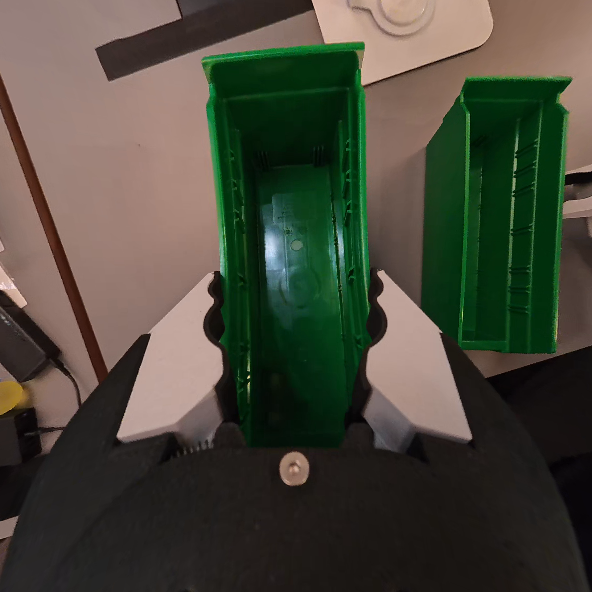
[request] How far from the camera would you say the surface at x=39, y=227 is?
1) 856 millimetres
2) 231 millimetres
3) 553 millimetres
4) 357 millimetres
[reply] 4
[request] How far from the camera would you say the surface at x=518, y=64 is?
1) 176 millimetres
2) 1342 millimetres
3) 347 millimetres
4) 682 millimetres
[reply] 3
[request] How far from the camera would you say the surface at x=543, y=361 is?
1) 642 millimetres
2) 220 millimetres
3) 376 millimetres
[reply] 3
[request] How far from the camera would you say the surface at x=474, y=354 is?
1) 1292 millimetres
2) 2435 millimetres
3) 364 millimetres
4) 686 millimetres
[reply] 3
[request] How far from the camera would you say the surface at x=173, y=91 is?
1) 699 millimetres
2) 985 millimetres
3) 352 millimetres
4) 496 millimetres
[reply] 3
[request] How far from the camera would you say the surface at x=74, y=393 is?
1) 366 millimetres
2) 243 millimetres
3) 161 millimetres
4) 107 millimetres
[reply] 1
